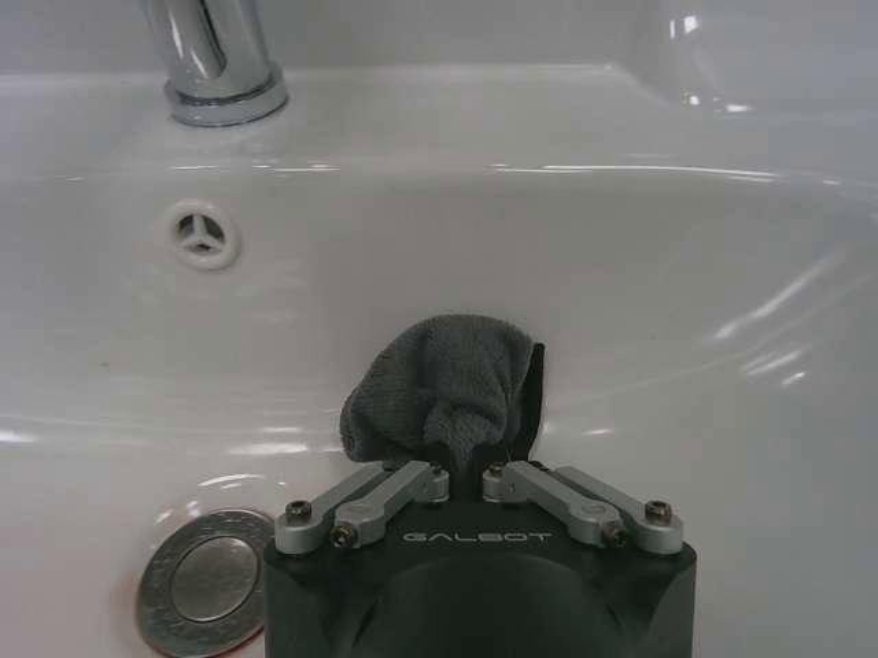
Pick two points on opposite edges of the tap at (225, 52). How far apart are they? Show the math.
True span ≈ 3.8 cm
Edge pixels: (168, 68), (263, 42)
Apparent span = √((263 − 168)² + (68 − 42)²) = 98 px
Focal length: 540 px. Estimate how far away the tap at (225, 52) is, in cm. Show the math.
Depth = focal length × true span / apparent span = 540 × 3.8 / 98 = 20.9 cm
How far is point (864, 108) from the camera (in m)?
0.201
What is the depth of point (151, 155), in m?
0.189
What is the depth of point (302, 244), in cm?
20.1
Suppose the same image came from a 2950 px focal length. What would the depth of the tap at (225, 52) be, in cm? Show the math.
Depth = focal length × true span / apparent span = 2950 × 3.8 / 98 = 114.4 cm
